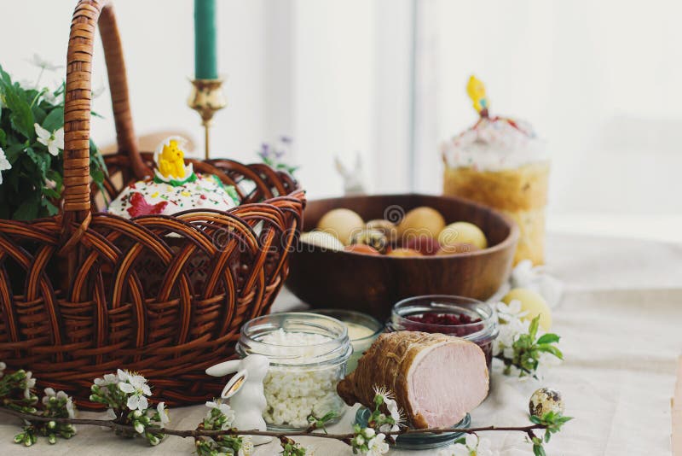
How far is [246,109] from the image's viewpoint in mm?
1999

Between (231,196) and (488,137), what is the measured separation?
484mm

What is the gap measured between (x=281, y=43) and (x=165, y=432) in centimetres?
164

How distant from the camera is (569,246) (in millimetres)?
1461

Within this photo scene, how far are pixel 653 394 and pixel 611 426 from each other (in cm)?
12

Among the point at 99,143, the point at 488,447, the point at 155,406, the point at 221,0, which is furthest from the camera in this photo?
the point at 221,0

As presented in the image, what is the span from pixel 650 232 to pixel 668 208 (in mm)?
132

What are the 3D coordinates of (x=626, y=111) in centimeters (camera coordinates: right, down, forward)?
(89, -37, 224)

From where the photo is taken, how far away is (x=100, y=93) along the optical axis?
87 centimetres

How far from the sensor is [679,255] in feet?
4.43

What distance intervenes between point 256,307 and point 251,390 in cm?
12

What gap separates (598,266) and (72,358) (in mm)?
947

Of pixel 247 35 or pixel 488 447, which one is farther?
pixel 247 35

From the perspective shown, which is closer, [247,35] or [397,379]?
[397,379]

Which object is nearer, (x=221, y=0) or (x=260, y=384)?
(x=260, y=384)

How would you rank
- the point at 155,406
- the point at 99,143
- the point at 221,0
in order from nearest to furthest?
the point at 155,406 → the point at 99,143 → the point at 221,0

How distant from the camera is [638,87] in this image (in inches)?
85.7

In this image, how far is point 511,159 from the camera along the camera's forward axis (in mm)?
1167

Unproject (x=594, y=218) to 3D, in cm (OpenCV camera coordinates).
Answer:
(85, -3, 240)

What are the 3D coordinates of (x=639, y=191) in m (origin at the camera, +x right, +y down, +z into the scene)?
(0.97, -0.12, 2.32)

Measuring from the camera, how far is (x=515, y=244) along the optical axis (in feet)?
3.30

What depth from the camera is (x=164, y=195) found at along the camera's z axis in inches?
31.2

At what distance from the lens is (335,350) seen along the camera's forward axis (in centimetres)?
73
